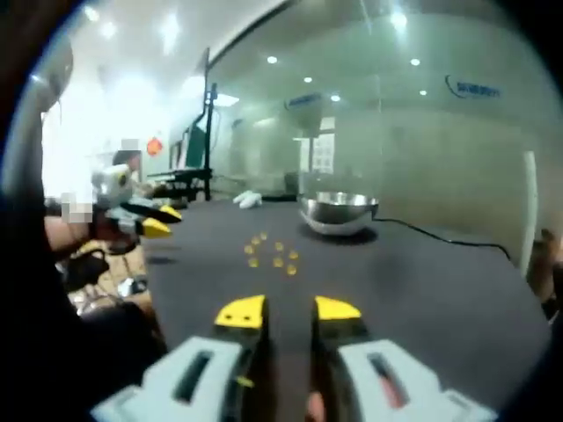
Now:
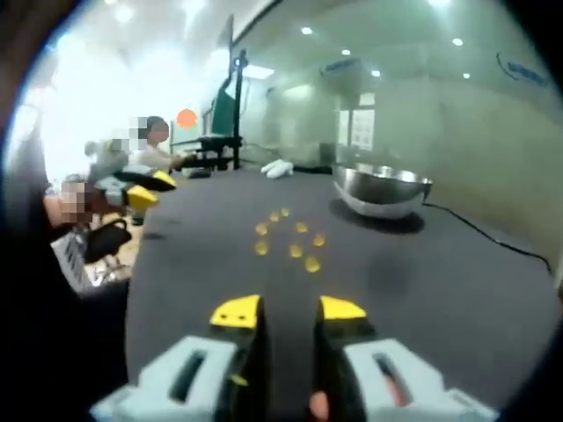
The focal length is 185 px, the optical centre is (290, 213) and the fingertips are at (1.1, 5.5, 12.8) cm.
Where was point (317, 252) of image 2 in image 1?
[293, 263]
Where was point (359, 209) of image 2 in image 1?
[321, 230]
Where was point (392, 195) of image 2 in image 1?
[347, 217]
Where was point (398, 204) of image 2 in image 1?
[351, 223]
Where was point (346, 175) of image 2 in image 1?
[308, 205]
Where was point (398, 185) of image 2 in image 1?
[351, 208]
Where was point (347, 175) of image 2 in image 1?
[310, 204]
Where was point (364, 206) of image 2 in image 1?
[325, 227]
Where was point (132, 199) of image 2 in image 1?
[147, 229]
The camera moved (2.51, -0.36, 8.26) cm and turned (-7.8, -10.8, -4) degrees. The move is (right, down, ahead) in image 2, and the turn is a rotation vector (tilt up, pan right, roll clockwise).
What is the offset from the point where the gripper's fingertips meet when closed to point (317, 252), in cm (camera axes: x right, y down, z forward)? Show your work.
In image 1: (293, 263)
Lens distortion: small
Without the rotation = (293, 263) rotated by (7.8, 10.8, 4) degrees = (325, 239)
Parallax in y = 239 − 252 = -13 px
Pixels from centre = 239 − 213 = 26 px
Depth = (focal length × move down − pixels from centre × move ahead) / parallax = (185 × (-0.36) − 26 × 8.26) / (-13) = (-66.6 − 214.76) / (-13) = -281.36 / (-13) = 21.6 cm
Right of the camera = (x − centre x) × depth / focal length = (317 − 290) × 21.6 / 185 = 3.2 cm
Down from the camera = (y − centre y) × depth / focal length = (252 − 213) × 21.6 / 185 = 4.6 cm
Offset = (right, down, depth) − fingertips = (3.2, 4.6, 21.6) − (1.1, 5.5, 12.8) = (2.1, -0.9, 8.8) cm
Between the fingers? no
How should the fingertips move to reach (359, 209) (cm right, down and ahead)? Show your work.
In image 1: (321, 230)
Lens distortion: small
Without the rotation = (321, 230) rotated by (7.8, 10.8, 4) degrees = (358, 208)
Parallax in x = 358 − 359 = -1 px, too small to triangulate
Estimated depth ≈ 30.3 cm
Right of the camera ≈ 11.8 cm
Down from the camera ≈ -0.6 cm
Offset = (right, down, depth) − fingertips = (11.8, -0.6, 30.3) − (1.1, 5.5, 12.8) = (10.7, -6.1, 17.5) cm
Between the fingers? no
